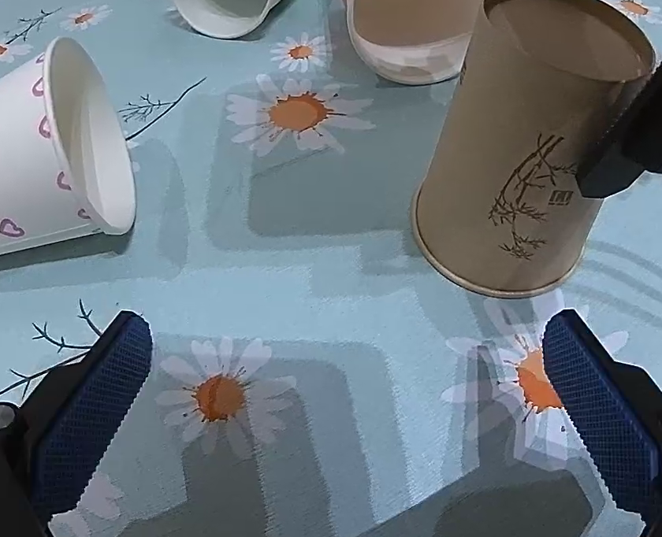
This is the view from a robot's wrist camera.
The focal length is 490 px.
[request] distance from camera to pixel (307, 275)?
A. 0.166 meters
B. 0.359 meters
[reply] A.
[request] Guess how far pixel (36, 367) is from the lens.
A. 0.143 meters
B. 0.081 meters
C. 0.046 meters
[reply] A.
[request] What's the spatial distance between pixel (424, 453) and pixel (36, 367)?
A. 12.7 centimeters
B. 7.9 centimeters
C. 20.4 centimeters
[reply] A.
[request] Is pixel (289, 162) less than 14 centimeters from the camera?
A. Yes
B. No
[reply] B.
